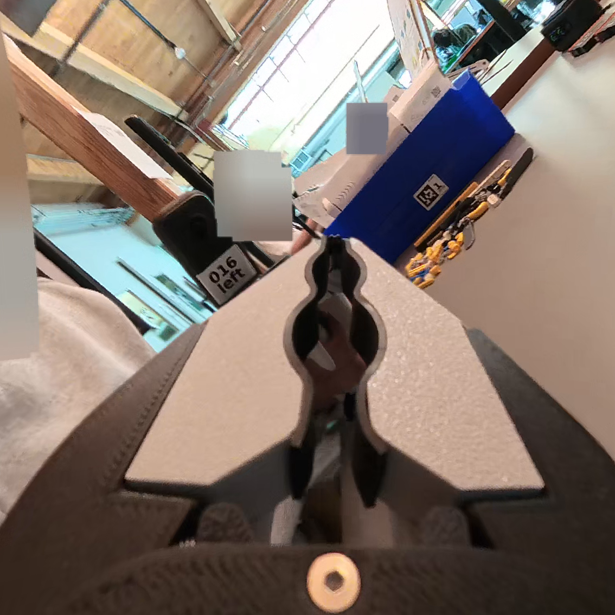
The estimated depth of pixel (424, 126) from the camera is 0.535 m.
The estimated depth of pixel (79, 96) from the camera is 4.221 m.
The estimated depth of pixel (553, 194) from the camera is 0.315 m.
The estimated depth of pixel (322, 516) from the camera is 0.284 m.
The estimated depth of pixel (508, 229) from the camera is 0.345 m.
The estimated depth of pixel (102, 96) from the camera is 4.556 m.
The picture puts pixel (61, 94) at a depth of 1.943 m.
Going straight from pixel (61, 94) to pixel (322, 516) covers 2.256 m.
